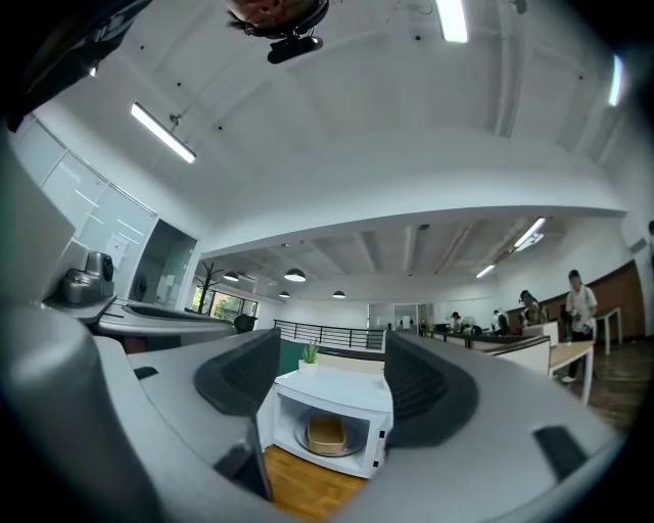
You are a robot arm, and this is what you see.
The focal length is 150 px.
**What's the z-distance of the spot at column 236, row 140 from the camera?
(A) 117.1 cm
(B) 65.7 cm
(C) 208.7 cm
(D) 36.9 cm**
C

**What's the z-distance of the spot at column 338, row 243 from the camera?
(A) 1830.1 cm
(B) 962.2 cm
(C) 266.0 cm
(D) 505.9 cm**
D

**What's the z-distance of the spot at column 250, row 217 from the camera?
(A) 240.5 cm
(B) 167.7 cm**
A

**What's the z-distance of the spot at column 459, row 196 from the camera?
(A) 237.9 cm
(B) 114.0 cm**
B

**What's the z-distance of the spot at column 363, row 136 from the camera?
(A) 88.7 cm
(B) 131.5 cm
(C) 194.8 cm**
C

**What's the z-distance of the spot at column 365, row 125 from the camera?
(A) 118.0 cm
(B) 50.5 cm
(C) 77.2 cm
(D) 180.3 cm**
D

